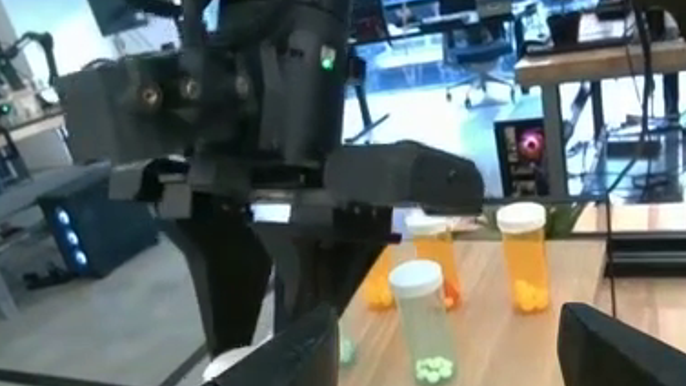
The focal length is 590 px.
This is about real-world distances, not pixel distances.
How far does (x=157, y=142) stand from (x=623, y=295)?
521 mm

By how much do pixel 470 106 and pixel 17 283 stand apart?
10.555 feet

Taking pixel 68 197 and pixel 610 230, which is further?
pixel 68 197

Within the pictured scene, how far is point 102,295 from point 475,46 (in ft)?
10.234

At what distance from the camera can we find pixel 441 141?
3.921m

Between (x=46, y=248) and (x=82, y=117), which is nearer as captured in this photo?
(x=82, y=117)

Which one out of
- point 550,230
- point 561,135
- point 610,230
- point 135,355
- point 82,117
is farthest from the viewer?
point 135,355

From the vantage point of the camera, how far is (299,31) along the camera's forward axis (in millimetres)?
237

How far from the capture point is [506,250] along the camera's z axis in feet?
1.068

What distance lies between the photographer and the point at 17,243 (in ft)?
11.771

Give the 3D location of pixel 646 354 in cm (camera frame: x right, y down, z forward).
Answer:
(4.3, 2.2, 7.8)

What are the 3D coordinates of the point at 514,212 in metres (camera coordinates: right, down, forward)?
(0.097, 0.011, 0.325)

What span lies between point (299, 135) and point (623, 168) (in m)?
2.797

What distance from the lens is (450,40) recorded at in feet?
14.895

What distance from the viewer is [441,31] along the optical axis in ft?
14.526

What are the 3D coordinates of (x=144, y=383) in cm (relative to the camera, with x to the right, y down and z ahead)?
(-72.5, 70.2, 219.1)

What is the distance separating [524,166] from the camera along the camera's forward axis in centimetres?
255.7

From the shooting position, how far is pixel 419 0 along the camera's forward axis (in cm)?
441.0

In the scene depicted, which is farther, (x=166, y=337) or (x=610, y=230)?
(x=166, y=337)

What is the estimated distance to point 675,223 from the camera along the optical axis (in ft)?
2.236

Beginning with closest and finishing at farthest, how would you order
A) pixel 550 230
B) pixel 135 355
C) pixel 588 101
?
pixel 550 230 < pixel 135 355 < pixel 588 101

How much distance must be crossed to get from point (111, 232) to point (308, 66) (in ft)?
10.862

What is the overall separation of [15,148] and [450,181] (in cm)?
377.9
